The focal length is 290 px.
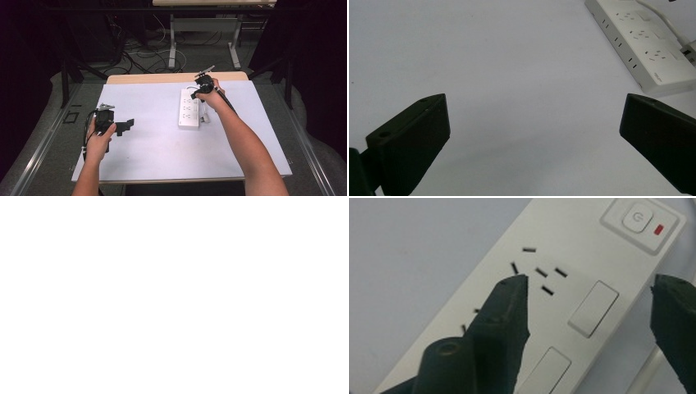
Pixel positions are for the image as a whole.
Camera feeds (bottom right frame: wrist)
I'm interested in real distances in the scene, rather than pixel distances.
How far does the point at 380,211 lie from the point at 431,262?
6.1cm

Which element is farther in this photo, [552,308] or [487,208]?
[487,208]

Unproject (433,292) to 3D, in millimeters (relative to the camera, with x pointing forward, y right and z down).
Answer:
(201, -58, -3)

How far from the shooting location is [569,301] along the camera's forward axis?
155 mm

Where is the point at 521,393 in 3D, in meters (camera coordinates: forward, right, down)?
(0.149, 0.000, 0.049)

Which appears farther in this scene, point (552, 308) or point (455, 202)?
point (455, 202)

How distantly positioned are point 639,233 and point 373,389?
0.186 m

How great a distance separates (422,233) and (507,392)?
0.550ft

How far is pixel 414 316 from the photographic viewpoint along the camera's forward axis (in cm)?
20.0

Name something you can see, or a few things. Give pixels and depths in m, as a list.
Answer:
- main switch (642, 221): 0.154 m
- white power strip (562, 300): 0.156 m

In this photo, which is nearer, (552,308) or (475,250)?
(552,308)

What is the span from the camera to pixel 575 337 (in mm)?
150

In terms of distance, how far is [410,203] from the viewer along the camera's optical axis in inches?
8.73

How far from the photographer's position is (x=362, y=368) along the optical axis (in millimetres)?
199

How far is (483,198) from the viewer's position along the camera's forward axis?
211mm

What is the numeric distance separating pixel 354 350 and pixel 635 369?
0.176 m

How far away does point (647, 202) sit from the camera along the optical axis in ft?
0.512

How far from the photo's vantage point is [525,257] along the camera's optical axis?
0.167 meters
